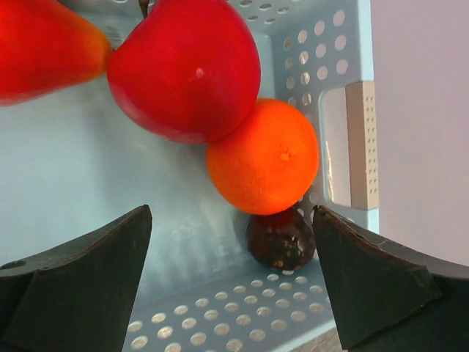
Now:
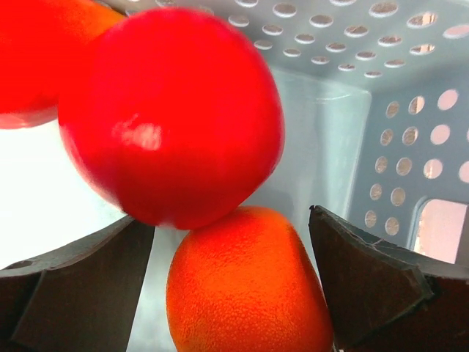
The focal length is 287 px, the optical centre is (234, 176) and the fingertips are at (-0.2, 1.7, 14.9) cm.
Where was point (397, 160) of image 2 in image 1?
[299, 76]
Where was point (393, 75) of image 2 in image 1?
[283, 19]
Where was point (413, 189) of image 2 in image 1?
[314, 90]
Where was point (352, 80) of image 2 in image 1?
[256, 28]
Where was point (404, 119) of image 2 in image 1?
[297, 48]
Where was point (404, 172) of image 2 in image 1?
[306, 82]
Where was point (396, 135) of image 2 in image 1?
[295, 60]
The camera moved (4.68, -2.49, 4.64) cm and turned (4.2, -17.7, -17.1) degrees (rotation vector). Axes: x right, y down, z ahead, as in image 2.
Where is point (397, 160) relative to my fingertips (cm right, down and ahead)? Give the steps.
Match in image 1: (299, 76)
Lens distortion: small
Without the rotation = (299, 76) rotated by (-4.2, 17.7, 17.1) degrees = (427, 127)
Parallax in y = 127 - 160 = -33 px
Pixels from centre = 127 - 176 = -49 px
Depth = (focal length * move down - pixels from centre * move ahead) / parallax = (287 * (-2.49) - (-49) * 4.64) / (-33) = (-714.63 - (-227.36)) / (-33) = -487.27 / (-33) = 14.8 cm
Right of the camera = (x - centre x) * depth / focal length = (397 - 234) * 14.8 / 287 = 8.4 cm
Down from the camera = (y - centre y) * depth / focal length = (160 - 176) * 14.8 / 287 = -0.8 cm
Offset = (right, down, depth) - fingertips = (8.4, -0.8, 14.8) - (-0.2, 1.7, 14.9) = (8.6, -2.5, -0.1) cm
Would closing now pinch that exact spot? no
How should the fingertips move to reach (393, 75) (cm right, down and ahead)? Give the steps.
Match in image 1: (283, 19)
Lens distortion: small
Without the rotation = (283, 19) rotated by (-4.2, 17.7, 17.1) degrees = (425, 63)
Parallax in x = 425 - 393 = 32 px
Pixels from centre = 425 - 234 = 191 px
Depth = (focal length * move right - pixels from centre * move ahead) / parallax = (287 * 4.68 - 191 * 4.64) / 32 = (1343.16 - 886.24) / 32 = 456.92 / 32 = 14.3 cm
Right of the camera ~ 8.1 cm
Down from the camera ~ -5.1 cm
Offset = (right, down, depth) - fingertips = (8.1, -5.1, 14.3) - (-0.2, 1.7, 14.9) = (8.3, -6.8, -0.6) cm
Would closing now pinch that exact spot? no
